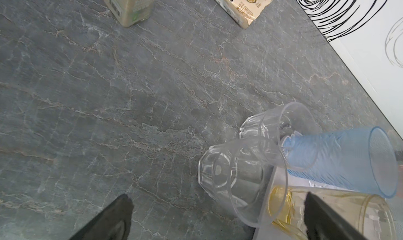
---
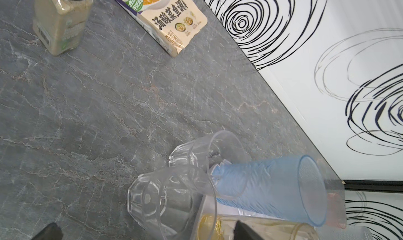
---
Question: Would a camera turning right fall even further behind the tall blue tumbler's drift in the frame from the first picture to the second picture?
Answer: yes

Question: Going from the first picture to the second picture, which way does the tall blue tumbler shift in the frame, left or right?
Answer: left

